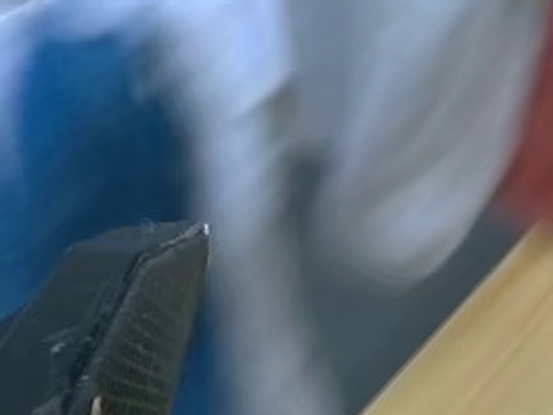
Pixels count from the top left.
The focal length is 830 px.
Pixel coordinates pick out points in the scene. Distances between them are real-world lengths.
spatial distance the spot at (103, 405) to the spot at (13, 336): 0.4 in
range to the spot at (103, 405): 2.8 in
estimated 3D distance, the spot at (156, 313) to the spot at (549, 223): 11.6 in
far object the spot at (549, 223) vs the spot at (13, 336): the spot at (549, 223)
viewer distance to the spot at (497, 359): 12.8 in
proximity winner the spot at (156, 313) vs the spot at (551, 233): the spot at (156, 313)
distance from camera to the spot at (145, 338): 3.2 in
